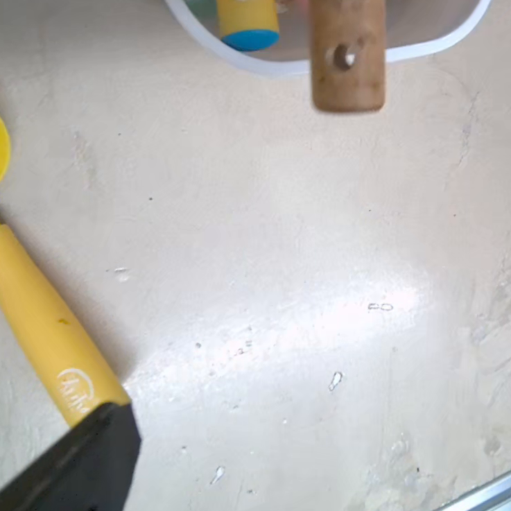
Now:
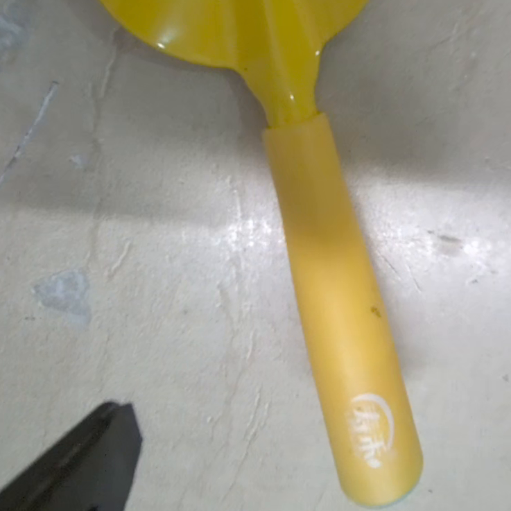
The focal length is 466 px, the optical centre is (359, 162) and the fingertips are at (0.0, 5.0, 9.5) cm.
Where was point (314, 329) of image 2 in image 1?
[28, 347]
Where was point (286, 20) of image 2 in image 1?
out of view
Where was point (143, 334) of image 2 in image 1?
out of view
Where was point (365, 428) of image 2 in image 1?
[72, 390]
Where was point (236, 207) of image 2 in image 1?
out of view
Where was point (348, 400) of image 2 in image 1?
[56, 377]
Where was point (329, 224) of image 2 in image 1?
[18, 282]
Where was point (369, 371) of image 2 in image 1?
[67, 357]
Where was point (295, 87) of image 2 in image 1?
out of view
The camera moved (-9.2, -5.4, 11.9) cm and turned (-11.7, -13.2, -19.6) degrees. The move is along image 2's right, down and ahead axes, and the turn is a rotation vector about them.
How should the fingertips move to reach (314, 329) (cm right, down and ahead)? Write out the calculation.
Match in image 1: (28, 347)
Lens distortion: small
With the camera's turn undone = (28, 347) rotated by (11.7, 13.2, 19.6) degrees = (155, 145)
Parallax in y = 145 − 329 = -184 px
Pixels from centre = 145 − 162 = -17 px
Depth = (focal length × move down − pixels from centre × move ahead) / parallax = (466 × (-5.4) − (-17) × 11.9) / (-184) = (-2516.4 − (-202.3)) / (-184) = -2314.1 / (-184) = 12.6 cm
Right of the camera ≈ -1.2 cm
Down from the camera ≈ 4.2 cm
From the fingertips = (right, down, depth) − fingertips = (-1.2, 4.2, 12.6) − (0.0, 5.0, 9.5) = (-1.2, -0.8, 3.1) cm
Between the fingers? no
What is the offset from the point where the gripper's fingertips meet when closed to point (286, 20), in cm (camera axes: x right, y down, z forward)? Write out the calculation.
Match in image 1: out of view, so can't triangulate
Estimated depth ≈ 11.0 cm
Right of the camera ≈ -1.7 cm
Down from the camera ≈ -3.1 cm
From the fingertips = (right, down, depth) − fingertips = (-1.7, -3.1, 11.0) − (0.0, 5.0, 9.5) = (-1.7, -8.1, 1.5) cm
Between the fingers? no
